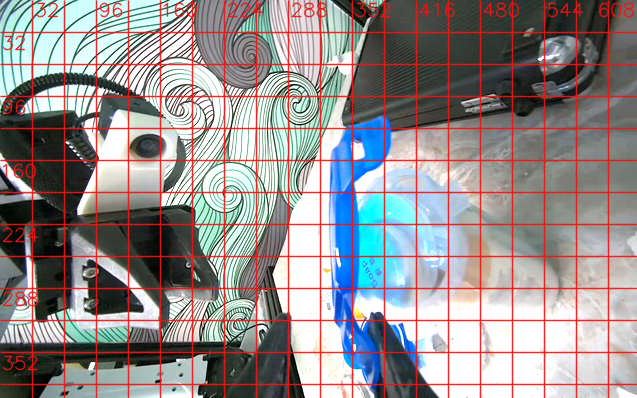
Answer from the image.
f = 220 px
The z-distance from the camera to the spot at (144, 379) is 0.342 m.
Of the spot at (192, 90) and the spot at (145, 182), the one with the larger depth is the spot at (192, 90).
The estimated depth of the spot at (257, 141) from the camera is 0.608 m.
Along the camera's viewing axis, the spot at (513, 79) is 0.176 m out.
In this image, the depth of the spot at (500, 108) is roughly 0.211 m.
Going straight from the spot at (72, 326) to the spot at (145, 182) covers 0.702 m.
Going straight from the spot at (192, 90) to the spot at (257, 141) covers 0.179 m.
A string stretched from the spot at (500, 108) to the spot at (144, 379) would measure 0.572 m.
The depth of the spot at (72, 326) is 0.559 m.
